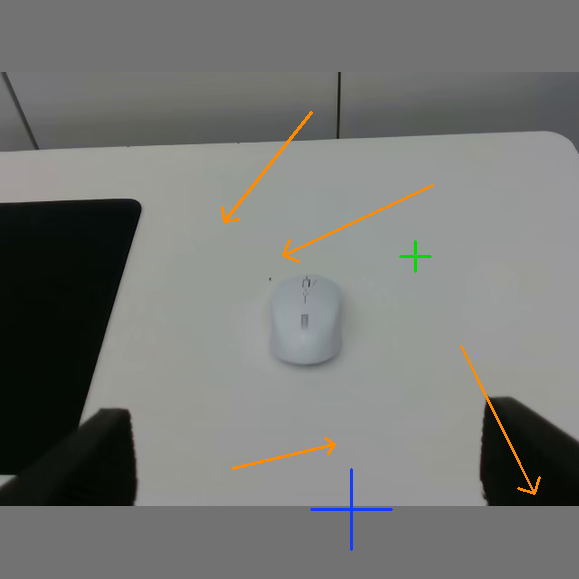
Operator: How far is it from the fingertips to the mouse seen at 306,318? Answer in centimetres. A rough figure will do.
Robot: 34cm
